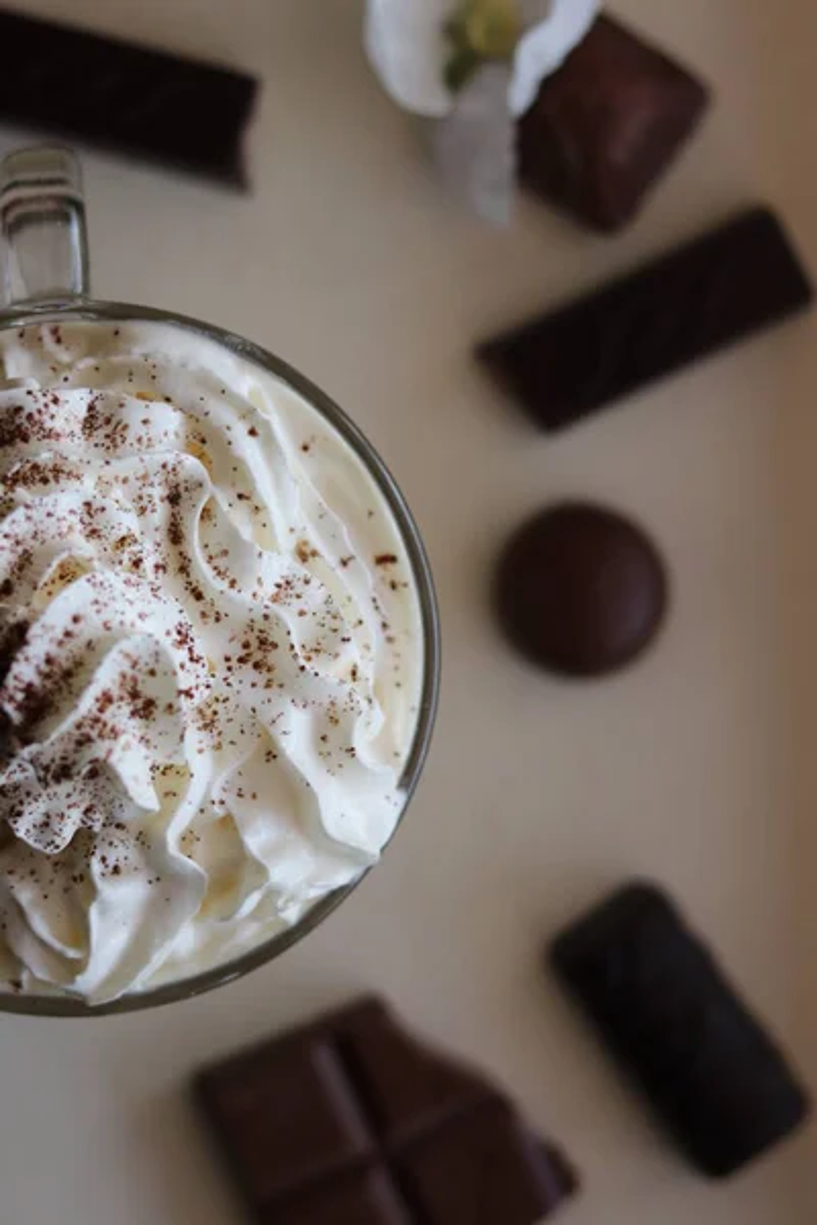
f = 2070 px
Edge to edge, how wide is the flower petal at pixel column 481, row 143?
0.5 in.
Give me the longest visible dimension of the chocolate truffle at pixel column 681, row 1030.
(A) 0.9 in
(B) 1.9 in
(B) 1.9 in
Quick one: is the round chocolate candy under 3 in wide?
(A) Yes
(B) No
(A) Yes
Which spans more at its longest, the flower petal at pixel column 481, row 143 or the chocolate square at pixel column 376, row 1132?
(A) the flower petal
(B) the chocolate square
(B) the chocolate square
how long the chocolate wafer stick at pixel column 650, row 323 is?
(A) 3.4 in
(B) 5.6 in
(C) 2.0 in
(C) 2.0 in
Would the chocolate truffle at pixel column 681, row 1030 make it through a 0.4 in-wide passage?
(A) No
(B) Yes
(A) No
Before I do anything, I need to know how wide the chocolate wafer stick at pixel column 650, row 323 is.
0.6 in.
